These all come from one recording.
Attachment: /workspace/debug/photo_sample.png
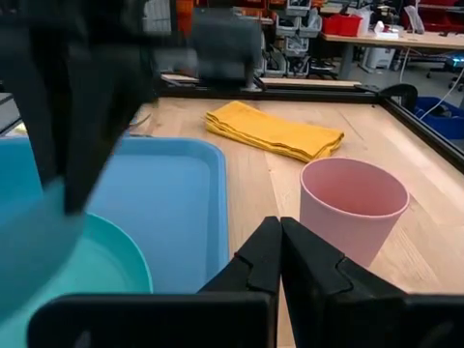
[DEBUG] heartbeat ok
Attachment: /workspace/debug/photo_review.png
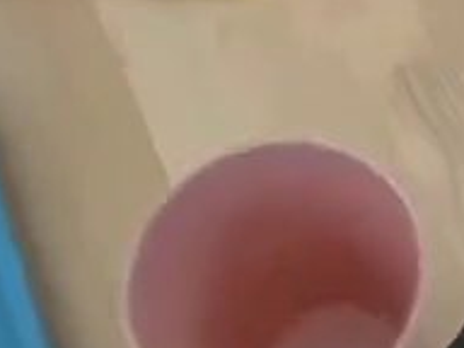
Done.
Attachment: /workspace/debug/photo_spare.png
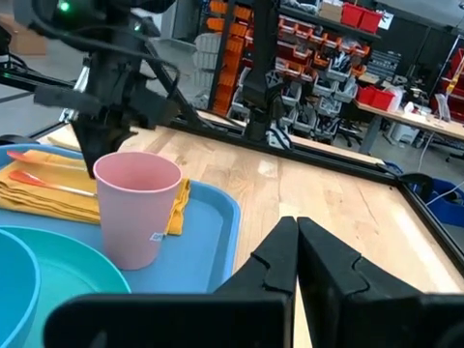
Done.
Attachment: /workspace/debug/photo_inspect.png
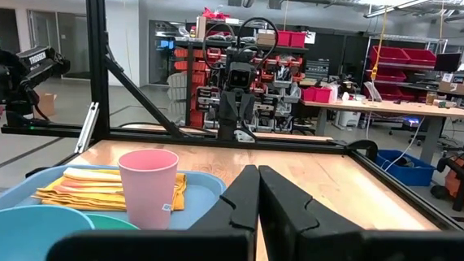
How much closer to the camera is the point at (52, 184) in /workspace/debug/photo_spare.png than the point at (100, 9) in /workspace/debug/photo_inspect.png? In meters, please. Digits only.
0.247
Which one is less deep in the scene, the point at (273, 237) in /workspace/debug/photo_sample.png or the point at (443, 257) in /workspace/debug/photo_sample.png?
point at (273, 237) in /workspace/debug/photo_sample.png
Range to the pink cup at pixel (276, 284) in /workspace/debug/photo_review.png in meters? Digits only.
0.269
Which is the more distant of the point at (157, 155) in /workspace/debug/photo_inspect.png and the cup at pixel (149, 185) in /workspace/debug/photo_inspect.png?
point at (157, 155) in /workspace/debug/photo_inspect.png
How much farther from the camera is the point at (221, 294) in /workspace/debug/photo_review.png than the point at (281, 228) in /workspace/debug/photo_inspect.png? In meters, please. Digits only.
0.178
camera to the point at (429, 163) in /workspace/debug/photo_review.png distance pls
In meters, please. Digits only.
0.326
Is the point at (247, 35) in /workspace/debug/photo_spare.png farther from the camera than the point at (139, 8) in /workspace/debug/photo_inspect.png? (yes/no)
no
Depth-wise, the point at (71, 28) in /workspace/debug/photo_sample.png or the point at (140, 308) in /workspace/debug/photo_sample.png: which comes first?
point at (140, 308) in /workspace/debug/photo_sample.png
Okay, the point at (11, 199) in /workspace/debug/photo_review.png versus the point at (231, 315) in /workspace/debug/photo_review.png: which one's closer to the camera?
point at (231, 315) in /workspace/debug/photo_review.png
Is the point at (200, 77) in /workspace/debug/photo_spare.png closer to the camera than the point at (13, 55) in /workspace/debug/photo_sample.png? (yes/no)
no
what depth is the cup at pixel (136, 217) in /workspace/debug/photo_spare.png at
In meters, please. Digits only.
0.311
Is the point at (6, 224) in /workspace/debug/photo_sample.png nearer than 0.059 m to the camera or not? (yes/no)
no
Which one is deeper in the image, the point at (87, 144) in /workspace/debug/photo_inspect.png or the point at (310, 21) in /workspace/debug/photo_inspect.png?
point at (310, 21) in /workspace/debug/photo_inspect.png
